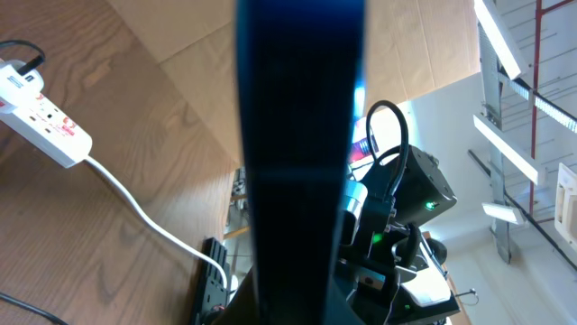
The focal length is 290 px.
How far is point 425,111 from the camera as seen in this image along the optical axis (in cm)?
388.7

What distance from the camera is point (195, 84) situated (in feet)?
2.738

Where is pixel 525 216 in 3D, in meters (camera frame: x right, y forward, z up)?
(3.628, 4.485, -0.821)

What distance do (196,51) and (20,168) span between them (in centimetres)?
50.8

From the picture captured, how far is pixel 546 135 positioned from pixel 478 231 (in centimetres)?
192.3

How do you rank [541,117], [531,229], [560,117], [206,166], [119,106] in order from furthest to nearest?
[531,229] > [541,117] > [560,117] > [206,166] > [119,106]

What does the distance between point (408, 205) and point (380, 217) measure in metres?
0.049

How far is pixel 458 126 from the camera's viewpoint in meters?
4.020

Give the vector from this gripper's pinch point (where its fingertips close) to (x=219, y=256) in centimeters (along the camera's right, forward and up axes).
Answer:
(-16.5, 58.6, -18.4)

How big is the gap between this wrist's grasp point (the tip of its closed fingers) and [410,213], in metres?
0.187

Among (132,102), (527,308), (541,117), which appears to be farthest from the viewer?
(527,308)

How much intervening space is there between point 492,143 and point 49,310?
480.5cm

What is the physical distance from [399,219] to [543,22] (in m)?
4.279

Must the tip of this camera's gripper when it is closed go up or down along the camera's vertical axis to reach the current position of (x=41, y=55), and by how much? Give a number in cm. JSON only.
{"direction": "up", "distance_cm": 16.7}

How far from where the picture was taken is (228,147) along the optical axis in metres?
0.980

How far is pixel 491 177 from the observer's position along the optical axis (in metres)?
4.402

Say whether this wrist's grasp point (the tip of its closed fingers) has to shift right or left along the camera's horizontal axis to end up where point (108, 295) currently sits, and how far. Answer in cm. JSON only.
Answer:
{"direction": "left", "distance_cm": 26.6}

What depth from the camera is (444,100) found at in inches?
149.91

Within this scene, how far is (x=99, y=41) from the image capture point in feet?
2.002

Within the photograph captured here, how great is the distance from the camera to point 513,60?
9.607ft

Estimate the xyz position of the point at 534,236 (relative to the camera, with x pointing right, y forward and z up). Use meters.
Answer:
(3.911, 4.655, -1.171)

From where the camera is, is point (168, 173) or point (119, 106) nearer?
point (119, 106)

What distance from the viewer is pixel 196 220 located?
0.690 m

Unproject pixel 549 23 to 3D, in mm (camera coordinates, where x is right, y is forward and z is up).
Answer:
(2845, 3193, 1529)

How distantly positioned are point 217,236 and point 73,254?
36.9 cm

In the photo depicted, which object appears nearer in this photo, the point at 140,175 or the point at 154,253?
the point at 154,253

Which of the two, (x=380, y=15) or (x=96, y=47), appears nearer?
(x=96, y=47)
